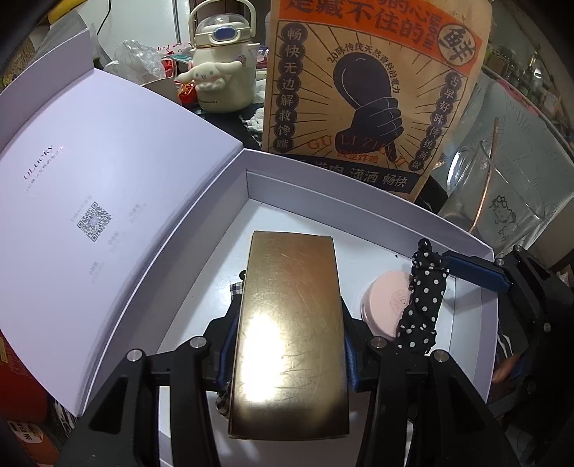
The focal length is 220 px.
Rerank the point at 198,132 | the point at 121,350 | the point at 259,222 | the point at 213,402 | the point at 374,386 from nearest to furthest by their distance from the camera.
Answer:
the point at 374,386 < the point at 121,350 < the point at 213,402 < the point at 198,132 < the point at 259,222

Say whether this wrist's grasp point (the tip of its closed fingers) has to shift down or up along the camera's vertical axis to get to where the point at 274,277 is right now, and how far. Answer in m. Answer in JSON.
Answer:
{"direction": "up", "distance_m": 0.018}

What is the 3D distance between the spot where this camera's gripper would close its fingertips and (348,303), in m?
0.052

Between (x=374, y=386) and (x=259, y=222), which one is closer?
(x=374, y=386)

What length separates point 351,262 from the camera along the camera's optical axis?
0.556 feet

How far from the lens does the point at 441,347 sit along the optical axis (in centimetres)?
13.2

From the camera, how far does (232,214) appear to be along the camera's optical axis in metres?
0.177

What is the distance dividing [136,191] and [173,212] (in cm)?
2.9

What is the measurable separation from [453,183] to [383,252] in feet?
0.387

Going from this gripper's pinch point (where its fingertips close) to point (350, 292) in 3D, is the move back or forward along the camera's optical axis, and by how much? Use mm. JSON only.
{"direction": "forward", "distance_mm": 26}

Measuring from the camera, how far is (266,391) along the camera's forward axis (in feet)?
0.241

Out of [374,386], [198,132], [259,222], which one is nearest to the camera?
[374,386]

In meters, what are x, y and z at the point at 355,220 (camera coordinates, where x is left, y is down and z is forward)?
(-0.055, -0.018, 0.168)

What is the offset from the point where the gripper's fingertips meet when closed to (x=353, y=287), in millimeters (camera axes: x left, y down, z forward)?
(-51, -1, 28)

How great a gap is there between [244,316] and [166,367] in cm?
4.1

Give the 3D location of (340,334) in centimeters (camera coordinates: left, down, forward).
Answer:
(-2.3, 4.0, 8.8)

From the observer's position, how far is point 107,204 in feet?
0.315

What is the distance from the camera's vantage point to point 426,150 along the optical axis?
14.1 cm

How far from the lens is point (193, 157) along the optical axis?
0.428 feet

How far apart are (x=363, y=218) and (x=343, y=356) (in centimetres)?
11.1

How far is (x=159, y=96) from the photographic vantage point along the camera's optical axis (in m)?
0.131

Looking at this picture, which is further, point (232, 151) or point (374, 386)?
point (232, 151)

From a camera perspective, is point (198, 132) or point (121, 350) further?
point (198, 132)

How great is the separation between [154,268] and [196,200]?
0.159 ft

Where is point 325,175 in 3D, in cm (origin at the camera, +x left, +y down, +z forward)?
(-2.8, -4.7, 14.7)

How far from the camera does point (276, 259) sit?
10.9 centimetres

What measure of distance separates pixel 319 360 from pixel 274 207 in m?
0.139
